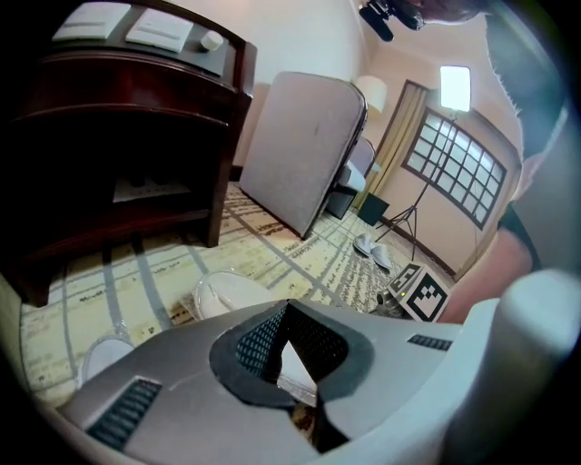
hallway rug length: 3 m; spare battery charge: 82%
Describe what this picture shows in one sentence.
A tilted wide-angle view from a gripper shows a room with a patterned carpet, a dark wooden cabinet, a leaning grey panel, slippers on the floor, a bright light on a tripod and a window with a grid of panes.
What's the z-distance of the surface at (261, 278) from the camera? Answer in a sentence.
The depth is 33.9 centimeters.
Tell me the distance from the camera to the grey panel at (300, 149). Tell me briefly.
Estimated at 49.8 centimeters.
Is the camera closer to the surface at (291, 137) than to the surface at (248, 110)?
nope
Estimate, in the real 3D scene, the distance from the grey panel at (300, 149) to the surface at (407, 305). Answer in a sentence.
The distance is about 56.4 centimeters.
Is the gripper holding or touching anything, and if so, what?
The gripper does not appear to be clearly holding anything, though a pale object can be seen through the gap between its jaws.
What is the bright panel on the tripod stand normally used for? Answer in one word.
Lighting
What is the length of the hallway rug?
The hallway rug is 3 m long.
